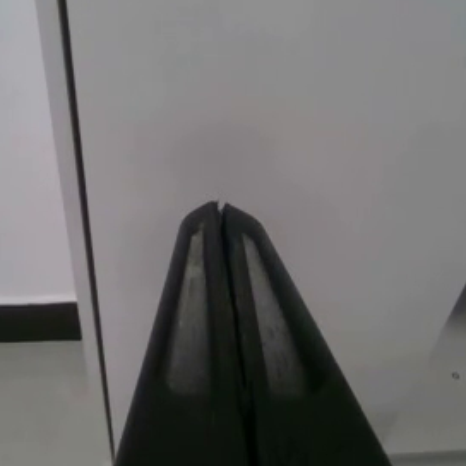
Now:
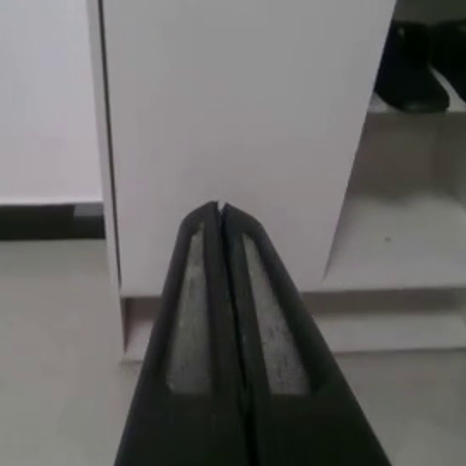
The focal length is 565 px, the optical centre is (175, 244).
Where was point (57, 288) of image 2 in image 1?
[34, 412]
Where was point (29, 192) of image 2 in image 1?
[2, 292]
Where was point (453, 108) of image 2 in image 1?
out of view
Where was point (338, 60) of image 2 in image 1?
[436, 214]
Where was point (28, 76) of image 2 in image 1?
out of view
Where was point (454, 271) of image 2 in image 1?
out of view
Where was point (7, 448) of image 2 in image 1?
out of view
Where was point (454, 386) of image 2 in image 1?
out of view
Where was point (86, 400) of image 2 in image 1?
out of view
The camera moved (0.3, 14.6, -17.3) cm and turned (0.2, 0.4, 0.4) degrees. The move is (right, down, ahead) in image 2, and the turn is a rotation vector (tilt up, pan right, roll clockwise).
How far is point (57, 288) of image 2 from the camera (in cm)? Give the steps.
In image 1: (34, 412)
Lens distortion: small
With the camera's turn undone = (34, 412) rotated by (-0.2, -0.4, -0.4) degrees = (31, 415)
Shift in y = 415 - 288 = 127 px
Pixels from centre = 415 - 244 = 171 px
Depth = (focal length · move down - pixels from centre · move ahead) / shift = (565 · 14.6 - 171 · (-17.3)) / 127 = (8249 - (-2958.3)) / 127 = 11207.3 / 127 = 88.2 cm
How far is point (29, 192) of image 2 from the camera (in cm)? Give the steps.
In image 1: (2, 292)
Lens distortion: small
With the camera's turn undone = (2, 292) rotated by (-0.2, -0.4, -0.4) degrees = (-2, 295)
Shift in y = 295 - 192 = 103 px
Pixels from centre = 295 - 244 = 51 px
Depth = (focal length · move down - pixels from centre · move ahead) / shift = (565 · 14.6 - 51 · (-17.3)) / 103 = (8249 - (-882.3)) / 103 = 9131.3 / 103 = 88.7 cm
